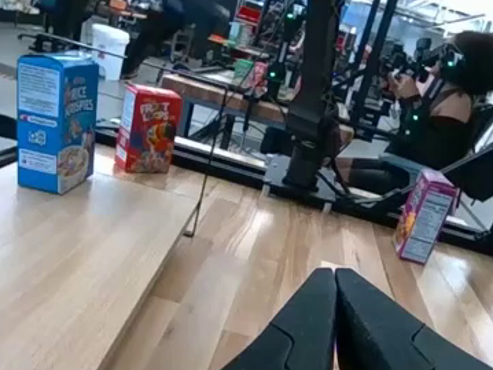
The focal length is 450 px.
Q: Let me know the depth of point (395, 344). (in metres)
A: Somewhere near 0.064 m.
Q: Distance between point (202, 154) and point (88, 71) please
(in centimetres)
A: approx 36.9 cm
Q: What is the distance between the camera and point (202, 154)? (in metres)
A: Close to 0.809 m.
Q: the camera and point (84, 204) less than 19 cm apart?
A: no
